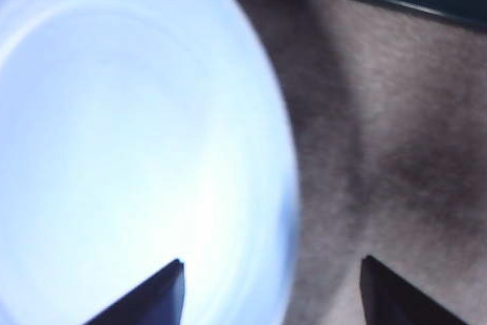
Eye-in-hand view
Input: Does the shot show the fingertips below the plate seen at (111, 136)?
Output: yes
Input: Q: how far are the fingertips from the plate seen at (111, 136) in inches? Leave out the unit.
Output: 3.8
